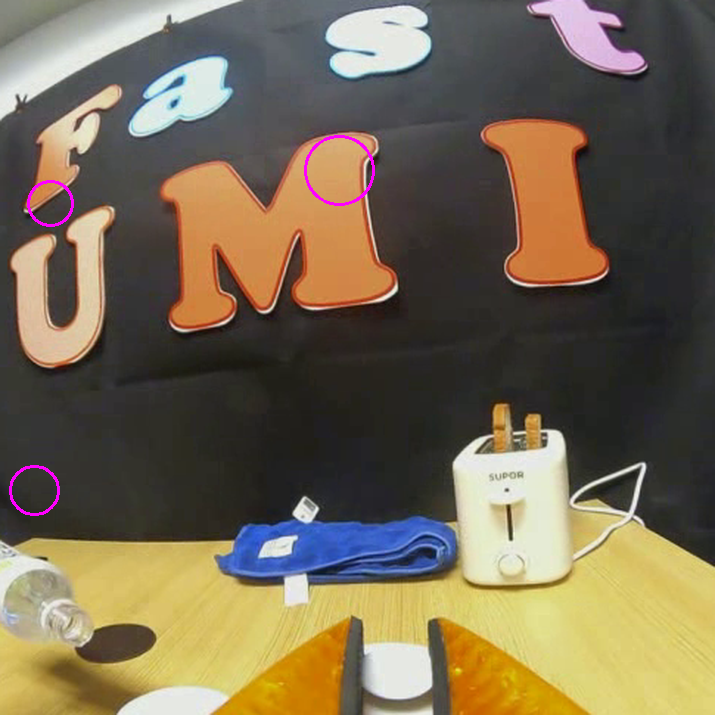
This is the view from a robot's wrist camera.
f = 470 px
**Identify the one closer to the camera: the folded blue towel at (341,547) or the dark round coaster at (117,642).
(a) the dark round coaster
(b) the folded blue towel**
a

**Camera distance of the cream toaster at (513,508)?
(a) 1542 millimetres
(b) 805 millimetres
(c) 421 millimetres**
c

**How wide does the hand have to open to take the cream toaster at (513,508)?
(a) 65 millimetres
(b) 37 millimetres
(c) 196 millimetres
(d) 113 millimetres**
d

